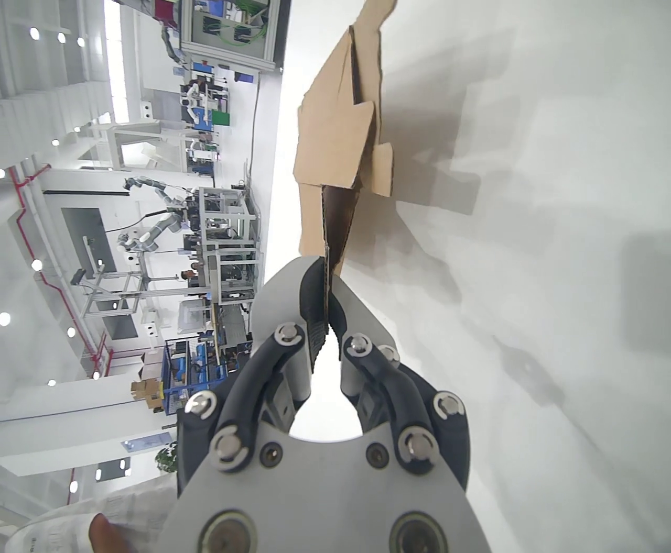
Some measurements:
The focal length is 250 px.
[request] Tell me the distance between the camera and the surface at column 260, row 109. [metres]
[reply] 3.092 meters
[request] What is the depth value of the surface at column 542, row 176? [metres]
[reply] 0.091 meters
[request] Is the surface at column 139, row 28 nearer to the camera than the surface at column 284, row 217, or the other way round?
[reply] the surface at column 284, row 217
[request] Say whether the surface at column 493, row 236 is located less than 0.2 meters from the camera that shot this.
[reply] yes
